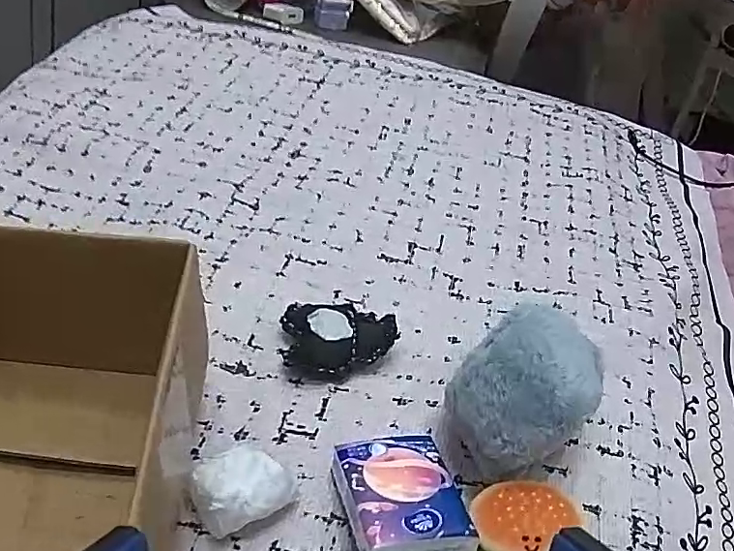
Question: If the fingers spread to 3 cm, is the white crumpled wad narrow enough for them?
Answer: No

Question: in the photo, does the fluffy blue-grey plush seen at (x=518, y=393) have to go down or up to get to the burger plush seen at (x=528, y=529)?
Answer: down

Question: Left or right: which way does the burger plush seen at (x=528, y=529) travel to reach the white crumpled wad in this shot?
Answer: left

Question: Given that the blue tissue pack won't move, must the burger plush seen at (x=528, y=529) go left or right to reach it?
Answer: left

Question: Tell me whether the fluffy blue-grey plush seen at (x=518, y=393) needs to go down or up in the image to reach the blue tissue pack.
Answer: down

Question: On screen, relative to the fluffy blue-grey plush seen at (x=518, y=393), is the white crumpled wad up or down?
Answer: down

